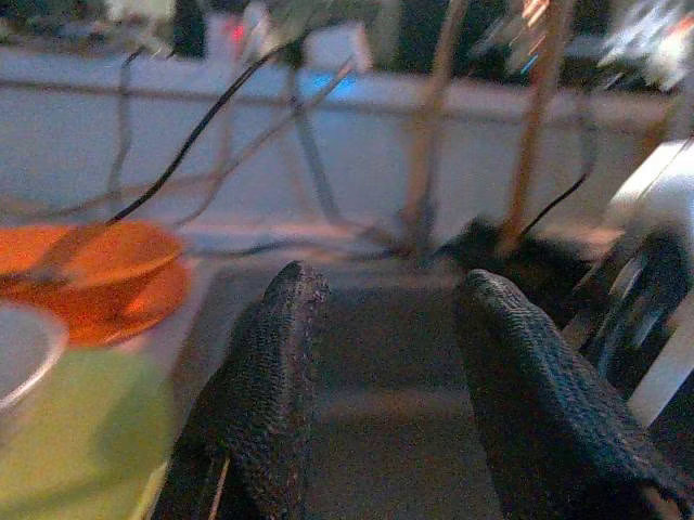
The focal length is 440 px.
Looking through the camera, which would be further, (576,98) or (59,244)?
(576,98)

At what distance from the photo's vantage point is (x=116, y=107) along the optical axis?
50.7 cm

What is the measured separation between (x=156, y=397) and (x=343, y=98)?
41.1 cm

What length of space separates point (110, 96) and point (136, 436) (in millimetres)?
427

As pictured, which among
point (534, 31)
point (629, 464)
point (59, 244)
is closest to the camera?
point (629, 464)

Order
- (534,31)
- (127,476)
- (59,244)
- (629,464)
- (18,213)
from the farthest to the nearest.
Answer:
(18,213), (59,244), (534,31), (127,476), (629,464)

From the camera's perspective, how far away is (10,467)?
0.684 ft

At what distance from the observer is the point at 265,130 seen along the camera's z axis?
1.792ft

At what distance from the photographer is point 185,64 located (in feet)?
1.630

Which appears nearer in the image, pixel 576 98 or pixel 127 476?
pixel 127 476

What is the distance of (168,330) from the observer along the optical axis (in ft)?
1.244

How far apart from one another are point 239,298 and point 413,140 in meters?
0.314

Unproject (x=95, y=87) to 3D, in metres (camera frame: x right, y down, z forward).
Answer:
(-0.290, -0.199, 0.494)

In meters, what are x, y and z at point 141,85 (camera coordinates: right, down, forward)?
(-0.240, -0.203, 0.497)

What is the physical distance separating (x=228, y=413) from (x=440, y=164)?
1.923ft

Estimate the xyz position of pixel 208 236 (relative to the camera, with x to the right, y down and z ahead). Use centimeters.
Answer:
(-18.6, -3.2, 57.2)

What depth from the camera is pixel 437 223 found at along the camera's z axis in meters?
0.639

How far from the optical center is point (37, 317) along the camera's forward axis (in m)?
0.215

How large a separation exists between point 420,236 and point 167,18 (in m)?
0.427

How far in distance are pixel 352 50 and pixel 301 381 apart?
20.04 inches

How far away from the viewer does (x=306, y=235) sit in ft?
1.973

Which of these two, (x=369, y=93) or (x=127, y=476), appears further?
(x=369, y=93)

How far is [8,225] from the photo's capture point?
0.510 m
